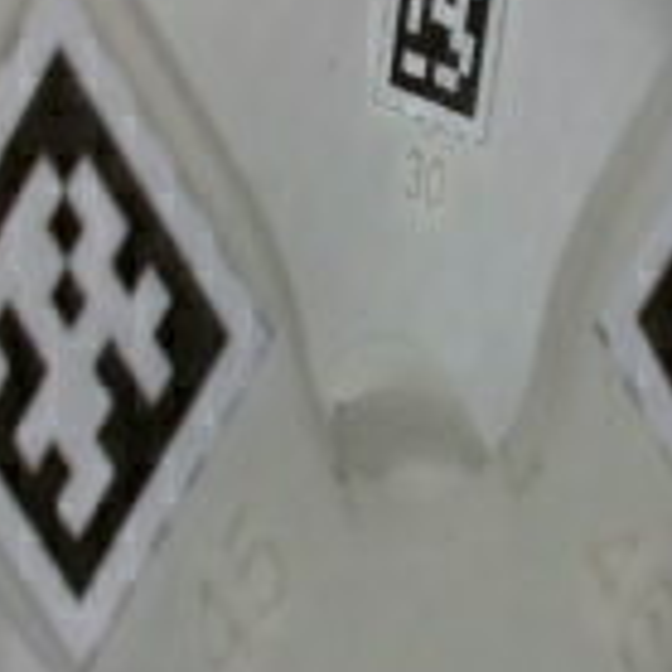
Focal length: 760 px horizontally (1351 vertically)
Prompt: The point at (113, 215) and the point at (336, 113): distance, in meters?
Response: Straight line: 0.113 meters.

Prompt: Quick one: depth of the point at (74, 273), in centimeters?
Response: About 6.6 centimeters.

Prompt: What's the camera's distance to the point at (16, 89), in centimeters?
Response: It's 6.6 centimeters away.

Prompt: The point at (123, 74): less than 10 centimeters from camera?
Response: yes

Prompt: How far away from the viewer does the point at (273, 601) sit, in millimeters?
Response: Somewhere near 67 millimeters.

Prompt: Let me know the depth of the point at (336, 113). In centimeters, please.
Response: It's 17.4 centimeters away.

